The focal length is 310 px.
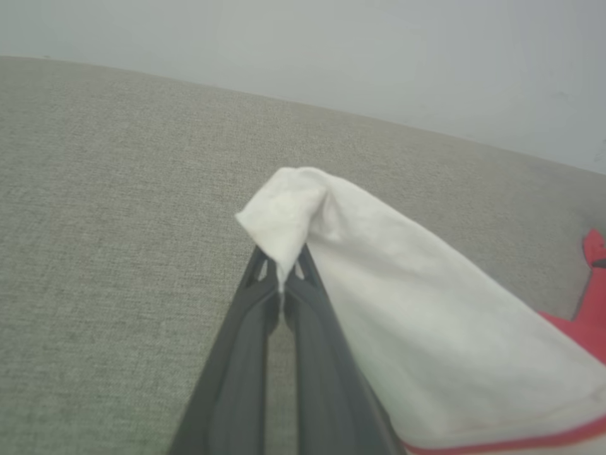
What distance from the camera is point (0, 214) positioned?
0.161 metres

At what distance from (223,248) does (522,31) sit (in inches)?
24.33

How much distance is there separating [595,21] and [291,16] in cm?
50.6

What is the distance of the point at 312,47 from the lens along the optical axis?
1.632 feet

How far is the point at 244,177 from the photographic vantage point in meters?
0.232

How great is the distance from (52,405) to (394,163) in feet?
0.970

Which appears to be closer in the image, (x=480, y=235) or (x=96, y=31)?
(x=480, y=235)

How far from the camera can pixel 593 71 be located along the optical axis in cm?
55.3

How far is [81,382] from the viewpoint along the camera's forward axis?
12.0 centimetres

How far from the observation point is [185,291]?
0.158 meters

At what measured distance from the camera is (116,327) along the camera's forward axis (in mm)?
138

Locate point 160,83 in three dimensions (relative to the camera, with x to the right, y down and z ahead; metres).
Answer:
(-0.158, -0.160, 0.333)

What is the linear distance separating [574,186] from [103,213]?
19.76 inches

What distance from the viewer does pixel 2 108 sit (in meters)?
0.231

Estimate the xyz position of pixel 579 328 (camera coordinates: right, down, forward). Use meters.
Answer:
(0.180, 0.066, 0.205)

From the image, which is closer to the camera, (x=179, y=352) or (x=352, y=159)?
(x=179, y=352)

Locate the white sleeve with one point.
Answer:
(394, 303)
